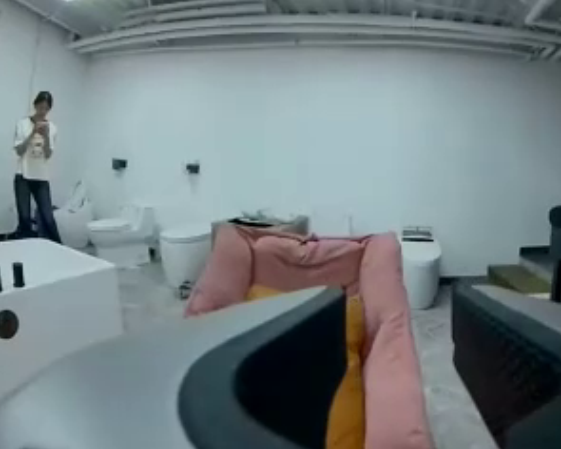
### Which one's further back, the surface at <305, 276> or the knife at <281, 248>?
not in frame

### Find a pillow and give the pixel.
<347, 398>

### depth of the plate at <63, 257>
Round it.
plate not visible

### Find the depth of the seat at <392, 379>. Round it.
0.6 m

